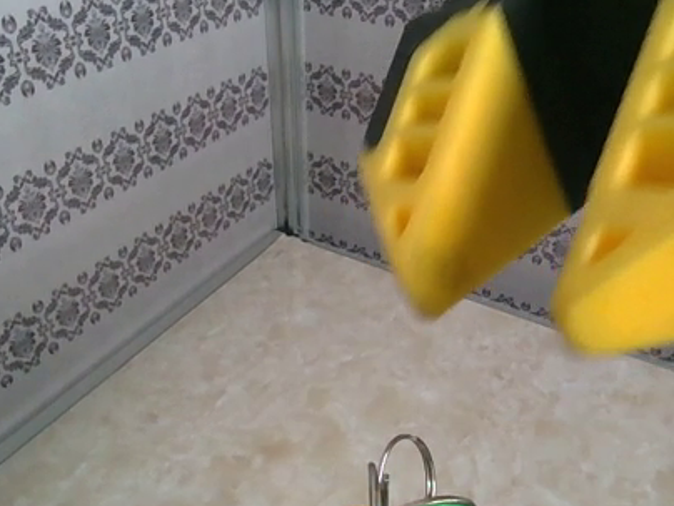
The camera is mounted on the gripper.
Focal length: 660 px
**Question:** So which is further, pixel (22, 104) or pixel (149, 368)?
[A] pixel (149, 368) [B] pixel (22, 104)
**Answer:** [A] pixel (149, 368)

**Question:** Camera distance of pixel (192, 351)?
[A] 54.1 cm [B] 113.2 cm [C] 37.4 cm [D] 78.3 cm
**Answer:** [D] 78.3 cm

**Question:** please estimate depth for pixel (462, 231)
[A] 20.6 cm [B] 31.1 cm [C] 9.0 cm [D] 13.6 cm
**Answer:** [D] 13.6 cm

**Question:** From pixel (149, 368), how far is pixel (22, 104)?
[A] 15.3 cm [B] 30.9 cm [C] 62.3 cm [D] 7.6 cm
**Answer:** [B] 30.9 cm

